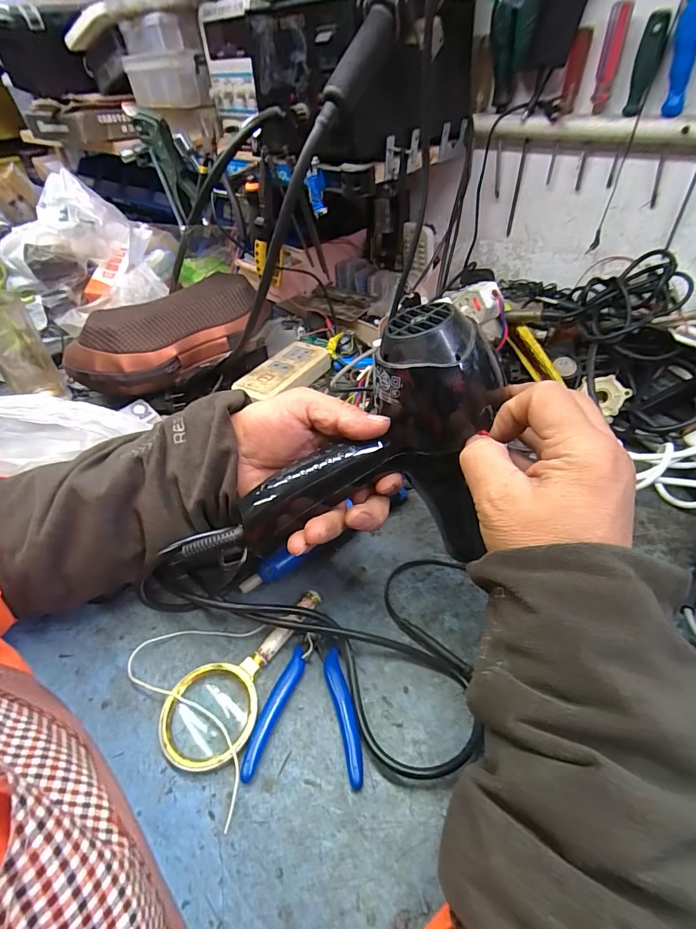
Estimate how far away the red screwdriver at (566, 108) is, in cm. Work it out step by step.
Opposite edges: (588, 26), (546, 183)
Real span across the line of sight ≈ 20.2 cm
Apparent span = sqrt((588 - 546)^2 + (183 - 26)^2) = 163 px
Focal length ≈ 420 px
Depth = focal length * real span / apparent span = 420 * 20.2 / 163 = 52.0 cm
